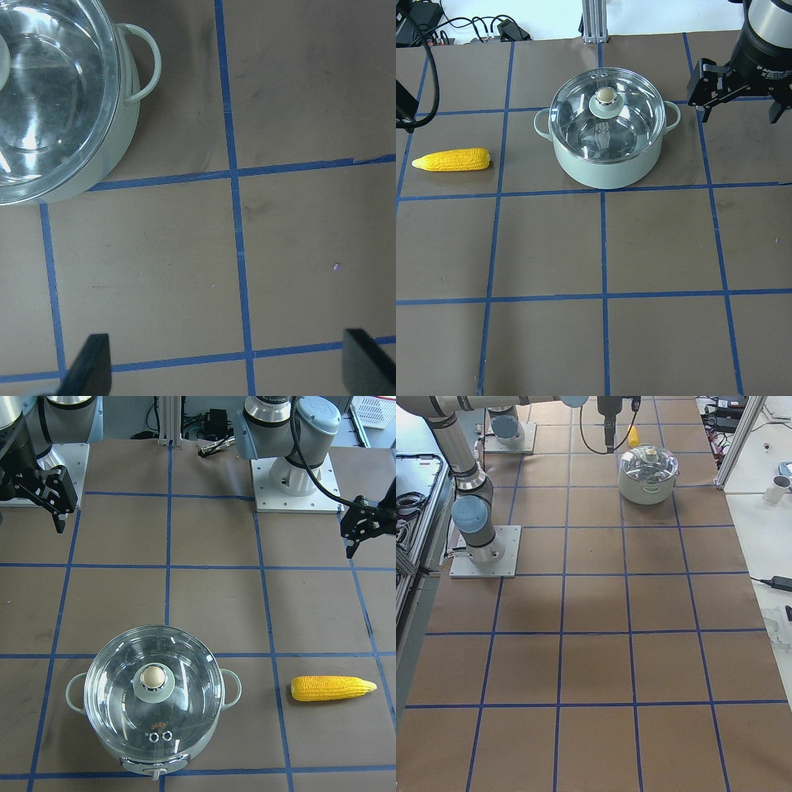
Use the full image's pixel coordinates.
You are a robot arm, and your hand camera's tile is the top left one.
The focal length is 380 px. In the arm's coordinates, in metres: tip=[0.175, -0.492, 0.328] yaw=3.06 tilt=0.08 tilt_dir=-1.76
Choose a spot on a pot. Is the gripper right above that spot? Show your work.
Pot: at (116, 140)
Where the gripper would land: (203, 240)
Gap right in the image ≈ -0.089 m
Gap up in the image ≈ 0.115 m
Image right, in the arm's axes = (cos(yaw), sin(yaw)) = (cos(3.06), sin(3.06)) = (-0.997, 0.082)
Image up, in the arm's axes = (-sin(yaw), cos(yaw)) = (-0.082, -0.997)
Move = gap right × image right + gap up × image up = -0.089 × (-0.997, 0.082) + 0.115 × (-0.082, -0.997) = (0.079, -0.122) m
Goal = tip + move = (0.175, -0.492) + (0.079, -0.122) = (0.254, -0.614) m
Distance to move = √(0.079² + (-0.122)²) = 0.145 m
Lined up (within 0.02 m)? 0.145 ≥ 0.02, so no
